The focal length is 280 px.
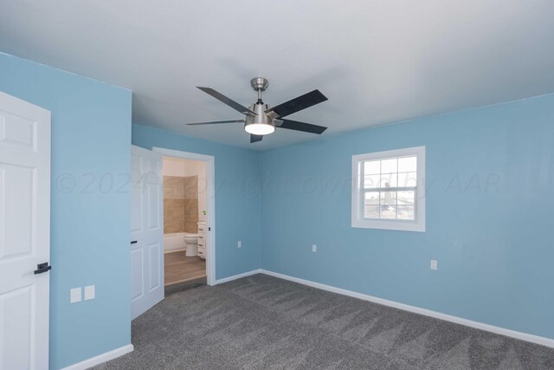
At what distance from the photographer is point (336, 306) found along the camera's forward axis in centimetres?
375

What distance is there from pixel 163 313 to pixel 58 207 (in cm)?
192

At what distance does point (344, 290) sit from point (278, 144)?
2.65 m

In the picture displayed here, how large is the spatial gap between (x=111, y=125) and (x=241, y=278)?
3474 millimetres

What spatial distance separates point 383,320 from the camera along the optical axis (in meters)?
3.31

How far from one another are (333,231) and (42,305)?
3.54m

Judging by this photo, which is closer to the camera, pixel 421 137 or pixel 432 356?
pixel 432 356

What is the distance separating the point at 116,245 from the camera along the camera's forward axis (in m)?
2.57

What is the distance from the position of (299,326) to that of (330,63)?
272 cm

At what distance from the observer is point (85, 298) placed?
93.0 inches

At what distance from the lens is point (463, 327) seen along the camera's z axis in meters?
3.10

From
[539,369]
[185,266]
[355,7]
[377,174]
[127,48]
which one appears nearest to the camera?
[355,7]

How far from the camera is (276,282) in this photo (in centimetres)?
480

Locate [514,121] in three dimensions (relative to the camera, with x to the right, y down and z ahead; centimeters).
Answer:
(248, -66, 291)

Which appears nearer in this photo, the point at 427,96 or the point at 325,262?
the point at 427,96

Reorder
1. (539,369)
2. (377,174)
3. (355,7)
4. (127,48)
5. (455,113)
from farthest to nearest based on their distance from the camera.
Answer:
(377,174), (455,113), (539,369), (127,48), (355,7)

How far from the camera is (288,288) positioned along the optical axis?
4.53m

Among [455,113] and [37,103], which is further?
[455,113]

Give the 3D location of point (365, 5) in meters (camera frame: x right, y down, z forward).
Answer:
(0.48, -0.97, 1.50)

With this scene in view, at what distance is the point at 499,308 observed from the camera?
296 cm

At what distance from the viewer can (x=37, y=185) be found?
203 centimetres

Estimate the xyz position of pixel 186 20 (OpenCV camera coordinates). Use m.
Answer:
(-0.53, -0.96, 1.63)

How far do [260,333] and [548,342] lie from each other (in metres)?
2.83
